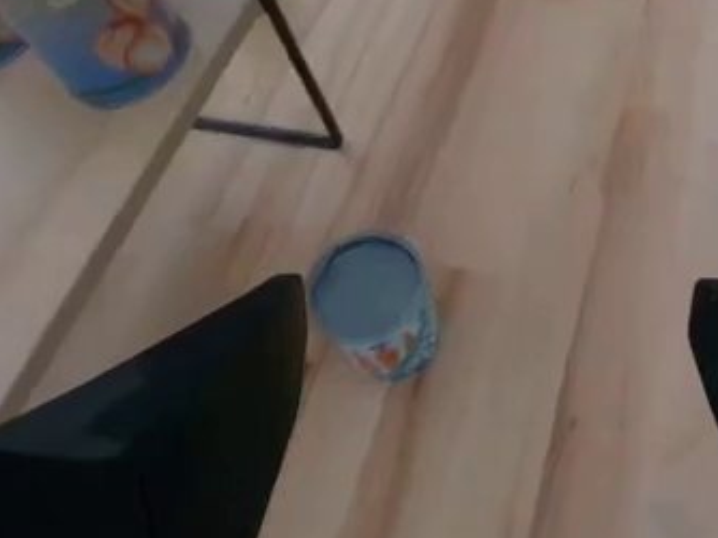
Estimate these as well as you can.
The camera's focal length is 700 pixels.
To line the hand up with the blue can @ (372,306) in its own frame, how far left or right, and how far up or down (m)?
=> 0.049 m to the left / 0.120 m down.
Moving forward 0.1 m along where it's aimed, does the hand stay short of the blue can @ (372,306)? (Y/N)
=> Y.
